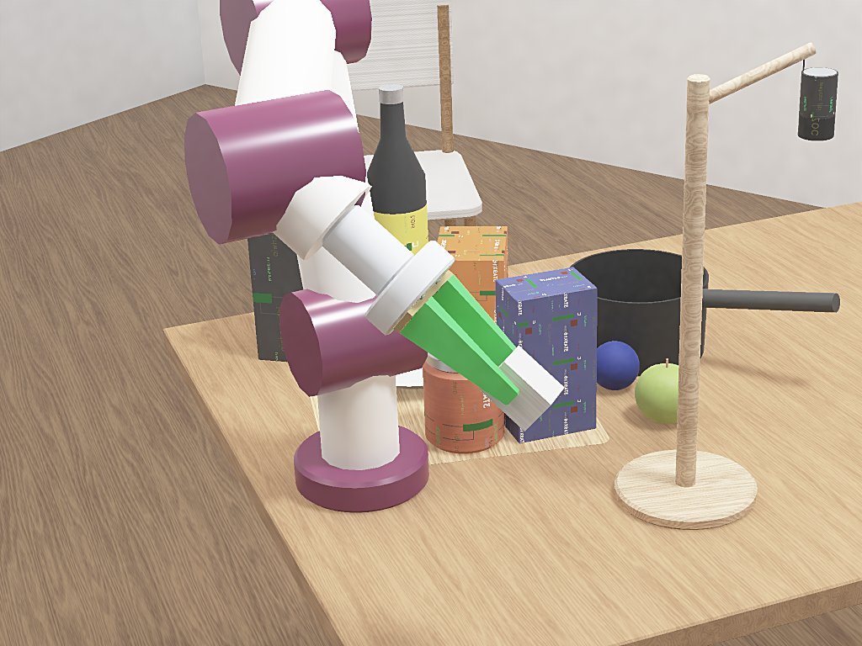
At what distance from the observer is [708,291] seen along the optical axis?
1853mm

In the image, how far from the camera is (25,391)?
3807 millimetres

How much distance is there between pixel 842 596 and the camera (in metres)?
1.473

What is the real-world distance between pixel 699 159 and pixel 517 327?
0.304 metres

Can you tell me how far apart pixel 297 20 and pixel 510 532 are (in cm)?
53.5

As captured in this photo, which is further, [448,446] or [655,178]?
[655,178]

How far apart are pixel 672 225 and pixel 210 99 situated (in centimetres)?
214.7

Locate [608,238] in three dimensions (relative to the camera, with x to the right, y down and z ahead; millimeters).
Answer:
(509, -243, 4579)

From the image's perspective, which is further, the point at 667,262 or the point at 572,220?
the point at 572,220

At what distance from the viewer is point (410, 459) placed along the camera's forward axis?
1.639 m

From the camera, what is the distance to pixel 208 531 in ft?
10.482

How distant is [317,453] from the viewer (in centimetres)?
165.7

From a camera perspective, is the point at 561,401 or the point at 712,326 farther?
the point at 712,326

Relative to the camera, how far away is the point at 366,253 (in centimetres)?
127.9

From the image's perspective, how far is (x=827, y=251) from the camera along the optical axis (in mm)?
2205

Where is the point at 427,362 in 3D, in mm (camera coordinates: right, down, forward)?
(-4, 43, 1705)

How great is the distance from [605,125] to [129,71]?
188.7 centimetres
